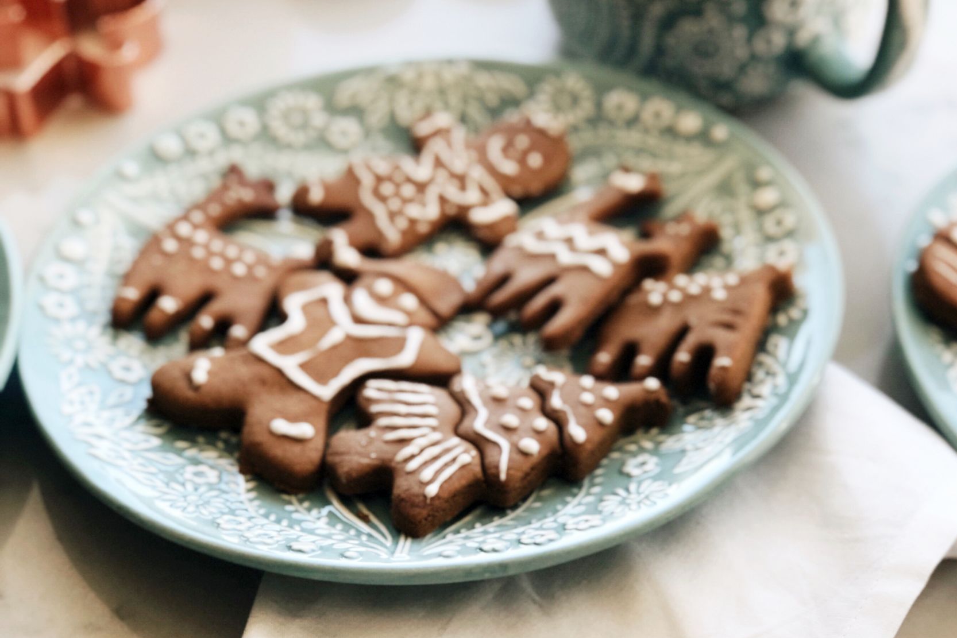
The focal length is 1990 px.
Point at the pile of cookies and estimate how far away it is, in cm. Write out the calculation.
Position in the image: (405, 310)
Edge pixels: (124, 327), (790, 293)
Size in the image = sqrt((790 - 124)^2 + (327 - 293)^2) = 667 px
Physical size ≈ 17.5 cm
Distance = focal length * physical size / size in the image = 1990 * 17.5 / 667 = 52.2 cm
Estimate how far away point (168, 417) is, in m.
0.50
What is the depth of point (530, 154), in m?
0.57
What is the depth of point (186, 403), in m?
0.50
